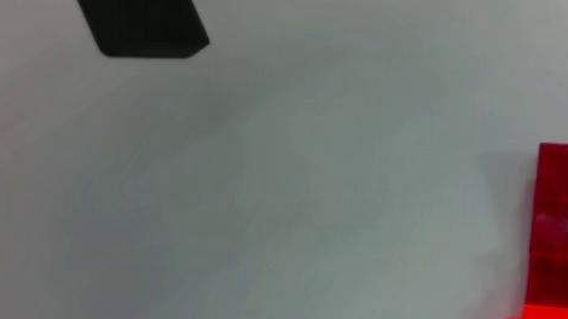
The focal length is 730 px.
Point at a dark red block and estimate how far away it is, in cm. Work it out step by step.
Position in the image: (555, 278)
Endpoints: (554, 305), (559, 258)
Span in pixels = sqrt((559 - 554)^2 + (305 - 258)^2) = 47 px
Actual span ≈ 1.3 cm
Depth = focal length * actual span / span in pixels = 730 * 1.3 / 47 = 20.2 cm
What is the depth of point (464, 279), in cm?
21.8
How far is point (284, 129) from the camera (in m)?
0.245
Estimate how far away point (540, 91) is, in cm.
22.8
